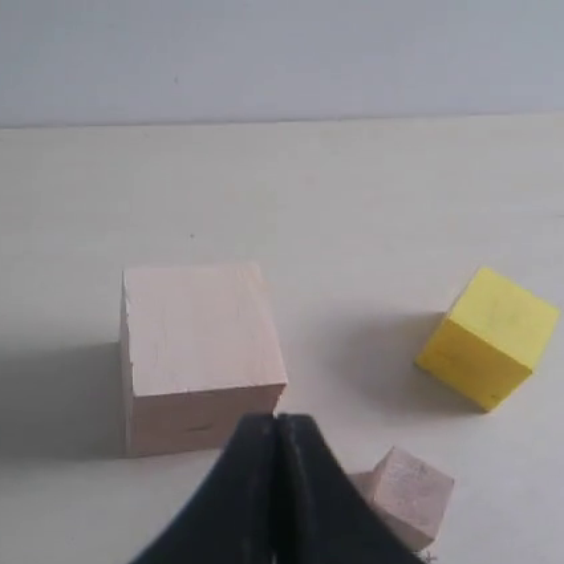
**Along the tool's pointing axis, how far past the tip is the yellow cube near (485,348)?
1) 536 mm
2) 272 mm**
2) 272 mm

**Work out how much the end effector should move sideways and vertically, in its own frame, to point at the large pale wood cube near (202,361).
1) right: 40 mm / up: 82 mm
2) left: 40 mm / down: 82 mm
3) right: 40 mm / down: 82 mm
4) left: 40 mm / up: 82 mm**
2) left: 40 mm / down: 82 mm

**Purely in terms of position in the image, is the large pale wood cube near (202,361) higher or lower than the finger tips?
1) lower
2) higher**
2) higher

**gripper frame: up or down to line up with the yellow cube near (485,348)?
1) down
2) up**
1) down

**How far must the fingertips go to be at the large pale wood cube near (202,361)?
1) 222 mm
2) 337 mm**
1) 222 mm

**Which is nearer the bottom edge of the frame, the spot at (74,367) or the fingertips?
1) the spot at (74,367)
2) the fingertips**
2) the fingertips

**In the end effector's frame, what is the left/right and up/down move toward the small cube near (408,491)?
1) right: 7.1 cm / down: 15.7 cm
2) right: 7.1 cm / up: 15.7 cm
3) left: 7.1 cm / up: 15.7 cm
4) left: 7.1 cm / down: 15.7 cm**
1) right: 7.1 cm / down: 15.7 cm

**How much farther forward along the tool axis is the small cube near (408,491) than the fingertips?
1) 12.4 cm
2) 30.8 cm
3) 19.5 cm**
3) 19.5 cm

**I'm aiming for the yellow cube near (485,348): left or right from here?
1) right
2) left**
1) right

